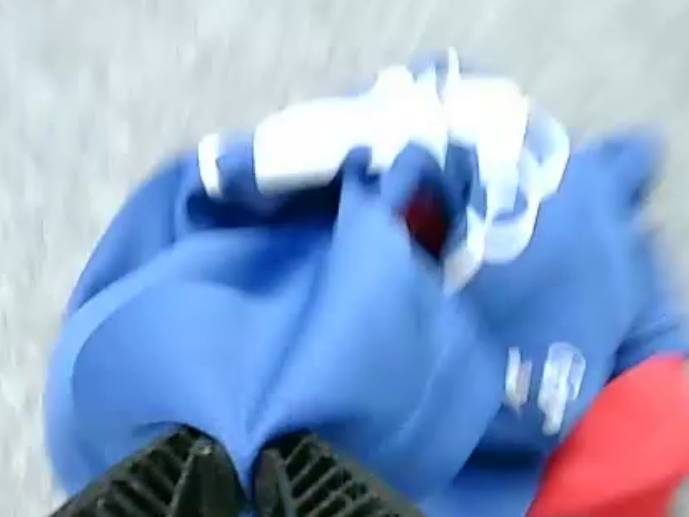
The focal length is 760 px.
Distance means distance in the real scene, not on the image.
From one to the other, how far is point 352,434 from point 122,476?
46mm

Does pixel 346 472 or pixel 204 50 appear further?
pixel 204 50

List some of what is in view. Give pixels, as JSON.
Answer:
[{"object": "blue shirt", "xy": [311, 331]}]

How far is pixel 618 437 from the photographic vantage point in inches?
9.29

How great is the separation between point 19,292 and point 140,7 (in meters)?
0.147

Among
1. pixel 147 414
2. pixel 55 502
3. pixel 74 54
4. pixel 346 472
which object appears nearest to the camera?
pixel 346 472

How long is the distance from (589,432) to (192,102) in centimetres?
22.0

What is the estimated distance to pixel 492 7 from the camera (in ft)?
1.184

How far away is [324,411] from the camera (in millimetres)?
127

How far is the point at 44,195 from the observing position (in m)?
0.332

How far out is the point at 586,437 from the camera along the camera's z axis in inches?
9.34

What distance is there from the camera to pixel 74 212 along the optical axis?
0.330 m

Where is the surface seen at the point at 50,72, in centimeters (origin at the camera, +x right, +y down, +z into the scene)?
(-13.8, -8.7, 35.1)

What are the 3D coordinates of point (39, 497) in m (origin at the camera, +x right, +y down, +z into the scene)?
(-0.123, 0.097, 0.292)

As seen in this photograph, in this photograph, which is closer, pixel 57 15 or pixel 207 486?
pixel 207 486

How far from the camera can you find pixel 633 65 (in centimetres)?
35.3

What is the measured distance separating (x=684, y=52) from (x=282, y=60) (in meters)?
0.176

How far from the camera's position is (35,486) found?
29.3 centimetres
